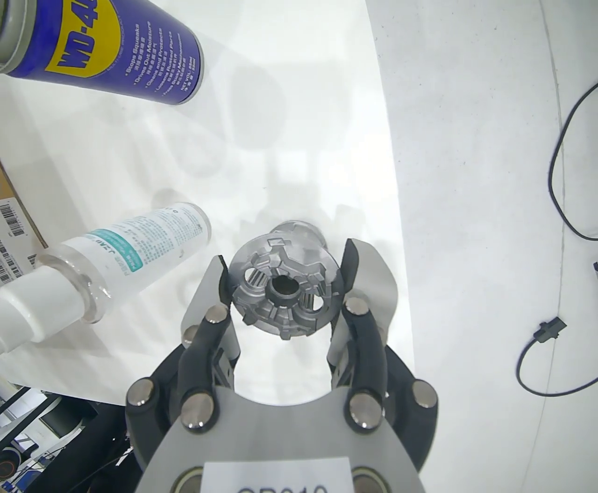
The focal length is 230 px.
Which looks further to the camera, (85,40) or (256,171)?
(256,171)

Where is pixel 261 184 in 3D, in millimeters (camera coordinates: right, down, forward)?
(-25, -41, 153)

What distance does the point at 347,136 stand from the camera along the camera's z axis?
0.426 feet

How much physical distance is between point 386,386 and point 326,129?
0.417ft

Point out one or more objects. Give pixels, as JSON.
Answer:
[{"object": "black cable", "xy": [551, 174]}]

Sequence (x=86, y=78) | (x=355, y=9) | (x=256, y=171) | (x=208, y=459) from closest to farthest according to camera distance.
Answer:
(x=208, y=459), (x=86, y=78), (x=355, y=9), (x=256, y=171)

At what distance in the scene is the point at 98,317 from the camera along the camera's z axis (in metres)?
0.10

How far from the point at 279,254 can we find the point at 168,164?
4.70 inches

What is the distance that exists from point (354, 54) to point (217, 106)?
0.278 ft

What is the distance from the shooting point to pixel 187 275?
0.20 metres

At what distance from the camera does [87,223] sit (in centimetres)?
19.9

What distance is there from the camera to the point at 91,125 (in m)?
0.16

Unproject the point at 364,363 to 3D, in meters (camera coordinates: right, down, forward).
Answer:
(0.020, 0.036, 0.068)

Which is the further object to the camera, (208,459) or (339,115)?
(339,115)

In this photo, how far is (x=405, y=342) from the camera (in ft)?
0.59

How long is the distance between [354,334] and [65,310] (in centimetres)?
11.5

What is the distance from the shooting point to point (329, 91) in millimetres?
122

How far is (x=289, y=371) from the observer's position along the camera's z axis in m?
0.22
